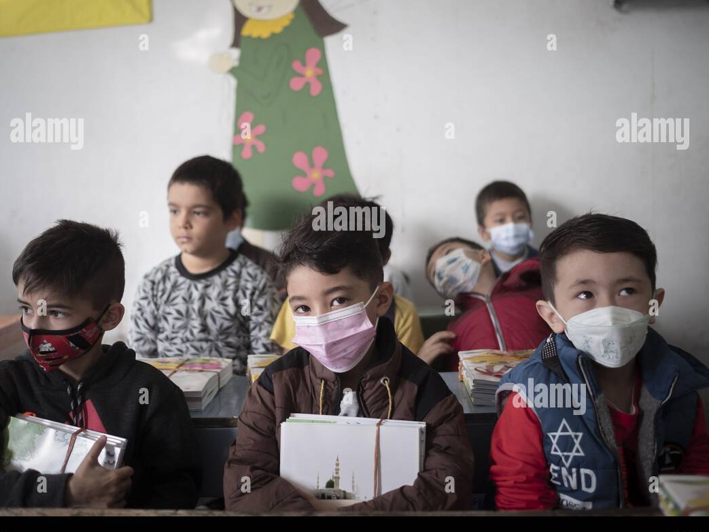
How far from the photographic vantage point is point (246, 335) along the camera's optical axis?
6.43 feet

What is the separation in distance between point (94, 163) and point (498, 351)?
1671 mm

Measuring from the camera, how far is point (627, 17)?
2058 millimetres

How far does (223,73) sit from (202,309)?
103 centimetres

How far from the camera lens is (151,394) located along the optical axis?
1.02 meters

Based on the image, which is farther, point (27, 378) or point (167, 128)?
point (167, 128)

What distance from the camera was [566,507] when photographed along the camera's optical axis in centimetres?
96

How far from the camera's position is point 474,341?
1.82 m

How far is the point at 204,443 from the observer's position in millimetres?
1156

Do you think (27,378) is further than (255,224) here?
No

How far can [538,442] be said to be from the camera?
36.7 inches

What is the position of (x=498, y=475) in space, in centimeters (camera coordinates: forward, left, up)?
(95, -23, -33)

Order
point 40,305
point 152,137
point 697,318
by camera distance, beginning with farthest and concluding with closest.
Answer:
point 152,137
point 697,318
point 40,305

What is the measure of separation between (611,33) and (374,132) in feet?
3.04

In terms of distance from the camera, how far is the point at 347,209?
1396 millimetres

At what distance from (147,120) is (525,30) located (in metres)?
1.48

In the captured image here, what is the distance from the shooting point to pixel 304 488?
0.91 m

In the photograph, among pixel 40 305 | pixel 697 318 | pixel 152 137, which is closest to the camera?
pixel 40 305

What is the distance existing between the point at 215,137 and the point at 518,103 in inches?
46.9

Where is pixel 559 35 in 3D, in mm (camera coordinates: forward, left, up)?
(2185, -746, 839)

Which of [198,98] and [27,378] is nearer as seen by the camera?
[27,378]

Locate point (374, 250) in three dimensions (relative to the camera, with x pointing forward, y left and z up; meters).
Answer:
(1.08, -0.04, 0.03)

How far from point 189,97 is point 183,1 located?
1.20ft
